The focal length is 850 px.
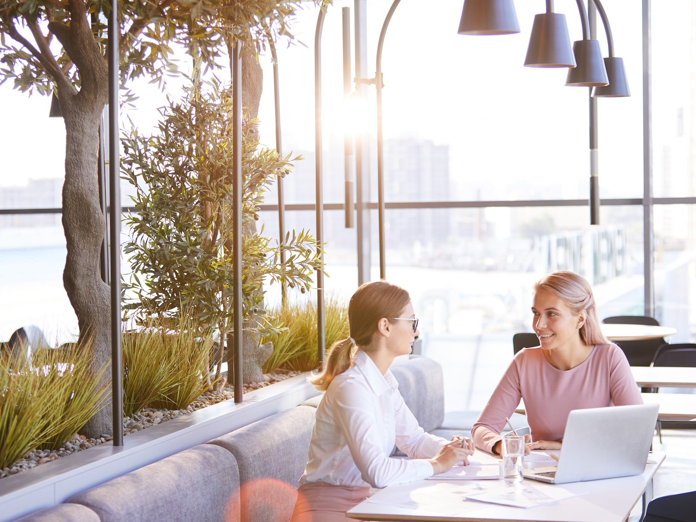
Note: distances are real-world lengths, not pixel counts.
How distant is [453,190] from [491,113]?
33.6 inches

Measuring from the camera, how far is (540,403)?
3.44 m

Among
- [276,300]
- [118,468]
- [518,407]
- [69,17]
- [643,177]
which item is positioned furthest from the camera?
[643,177]

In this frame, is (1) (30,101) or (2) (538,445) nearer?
(2) (538,445)

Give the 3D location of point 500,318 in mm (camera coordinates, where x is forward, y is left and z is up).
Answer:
(8749, -1573, -591)

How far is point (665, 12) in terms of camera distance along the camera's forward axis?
7.90 m

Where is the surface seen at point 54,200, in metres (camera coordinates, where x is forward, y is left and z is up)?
(9.19, 3.21, 0.67)

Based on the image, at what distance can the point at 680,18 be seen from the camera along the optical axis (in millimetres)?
7884

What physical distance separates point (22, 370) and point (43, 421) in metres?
0.20

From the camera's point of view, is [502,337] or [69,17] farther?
[502,337]

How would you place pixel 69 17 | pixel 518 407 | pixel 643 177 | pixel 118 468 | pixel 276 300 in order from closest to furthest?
pixel 118 468 < pixel 69 17 < pixel 518 407 < pixel 276 300 < pixel 643 177

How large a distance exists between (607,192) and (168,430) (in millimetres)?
5940

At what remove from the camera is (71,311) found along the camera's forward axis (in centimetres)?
907

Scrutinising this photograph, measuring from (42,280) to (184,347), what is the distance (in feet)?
21.7

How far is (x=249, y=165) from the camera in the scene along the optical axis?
178 inches

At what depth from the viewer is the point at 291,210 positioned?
8.78 metres

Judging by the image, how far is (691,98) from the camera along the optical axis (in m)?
7.91

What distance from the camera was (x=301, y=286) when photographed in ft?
15.3

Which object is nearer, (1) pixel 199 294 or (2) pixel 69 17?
(2) pixel 69 17

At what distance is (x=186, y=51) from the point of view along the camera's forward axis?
150 inches

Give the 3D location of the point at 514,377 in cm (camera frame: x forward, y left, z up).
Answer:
(352, -69, -48)

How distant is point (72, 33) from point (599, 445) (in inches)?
96.2

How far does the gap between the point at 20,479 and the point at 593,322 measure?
221cm
